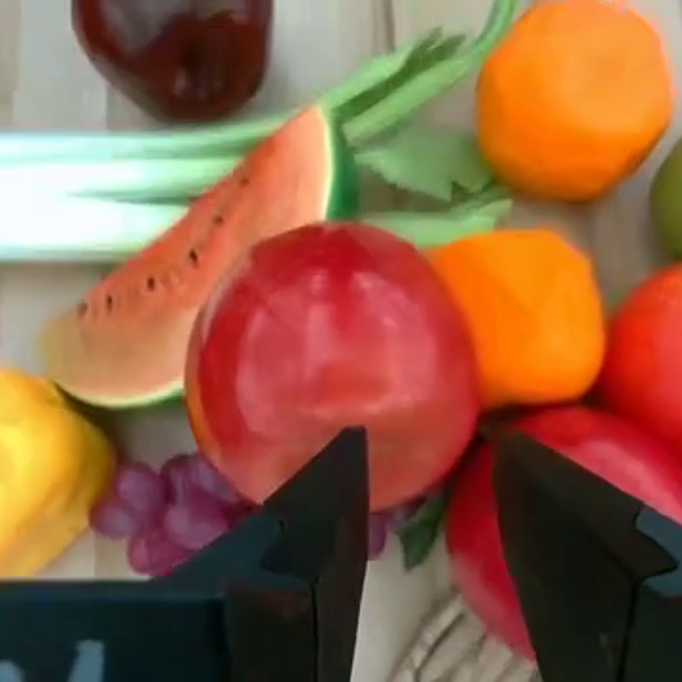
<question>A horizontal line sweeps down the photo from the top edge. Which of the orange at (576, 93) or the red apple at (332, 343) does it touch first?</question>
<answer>the orange</answer>
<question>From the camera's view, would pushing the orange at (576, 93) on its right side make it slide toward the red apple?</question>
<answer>yes</answer>
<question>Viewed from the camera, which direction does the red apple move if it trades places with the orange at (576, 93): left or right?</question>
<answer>right</answer>
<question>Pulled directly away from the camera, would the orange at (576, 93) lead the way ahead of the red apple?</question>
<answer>yes</answer>
